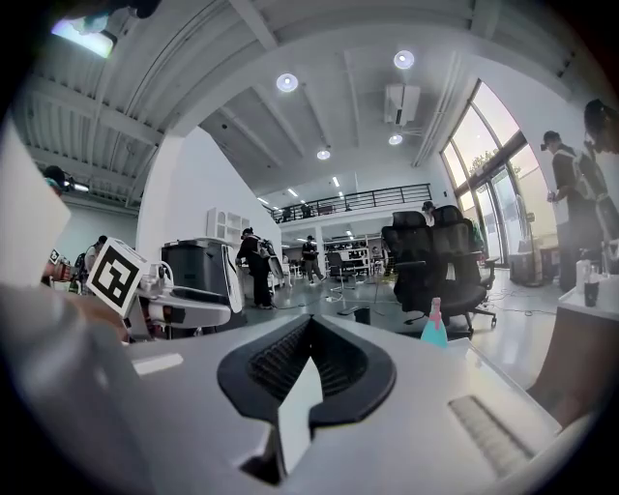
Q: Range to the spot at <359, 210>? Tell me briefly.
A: Approximately 17.8 ft.
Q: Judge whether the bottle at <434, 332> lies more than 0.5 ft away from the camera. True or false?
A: true
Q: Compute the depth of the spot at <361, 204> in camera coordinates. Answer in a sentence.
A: It's 19.1 ft away.
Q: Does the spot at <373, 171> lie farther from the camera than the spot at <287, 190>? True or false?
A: false
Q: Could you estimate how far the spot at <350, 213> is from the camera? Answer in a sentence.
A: I'd estimate 18.3 ft.
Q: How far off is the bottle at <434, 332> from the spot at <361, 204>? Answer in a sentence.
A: That's roughly 20.1 ft.
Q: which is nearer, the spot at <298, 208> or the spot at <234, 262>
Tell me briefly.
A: The spot at <234, 262>.
